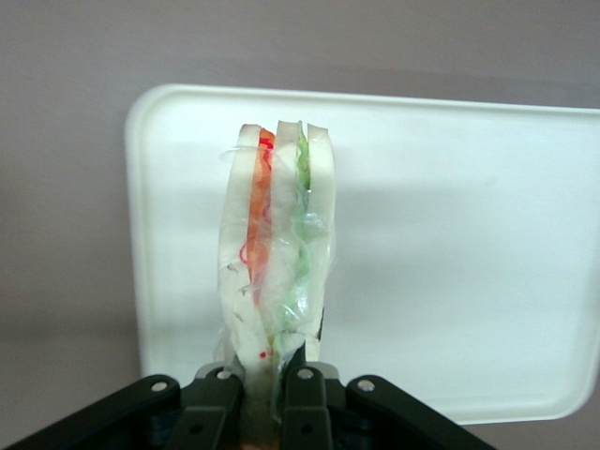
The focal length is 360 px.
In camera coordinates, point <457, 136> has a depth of 26.9cm.
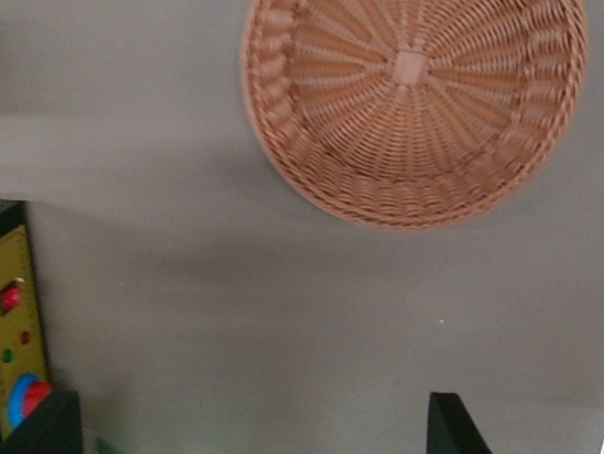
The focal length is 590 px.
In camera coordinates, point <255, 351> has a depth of 66.5cm.
